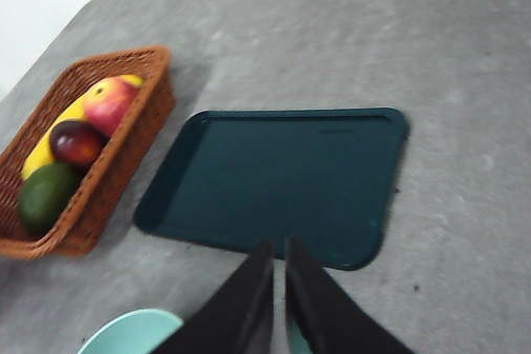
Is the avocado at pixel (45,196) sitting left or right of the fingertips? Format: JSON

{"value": "left"}

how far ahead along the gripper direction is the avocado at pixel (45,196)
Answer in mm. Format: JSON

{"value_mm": 336}

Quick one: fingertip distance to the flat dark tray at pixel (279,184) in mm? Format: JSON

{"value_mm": 326}

